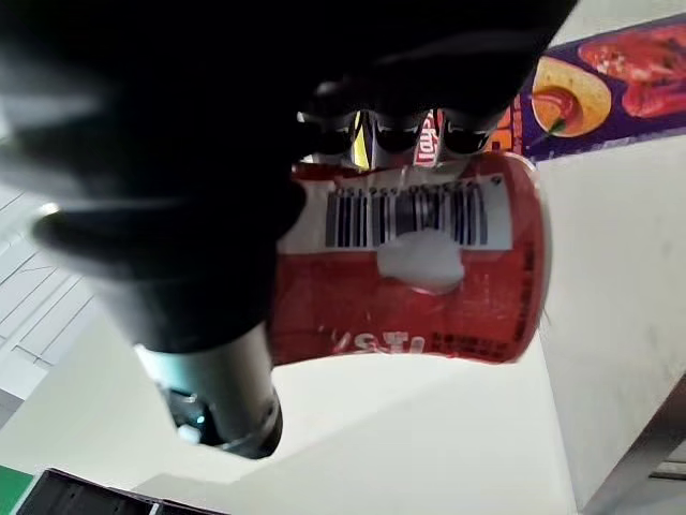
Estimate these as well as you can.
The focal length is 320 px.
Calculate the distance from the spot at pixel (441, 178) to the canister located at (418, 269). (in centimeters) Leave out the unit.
3.0

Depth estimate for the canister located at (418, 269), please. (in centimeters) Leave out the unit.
9.1

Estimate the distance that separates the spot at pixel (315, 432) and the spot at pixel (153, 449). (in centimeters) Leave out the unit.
39.5

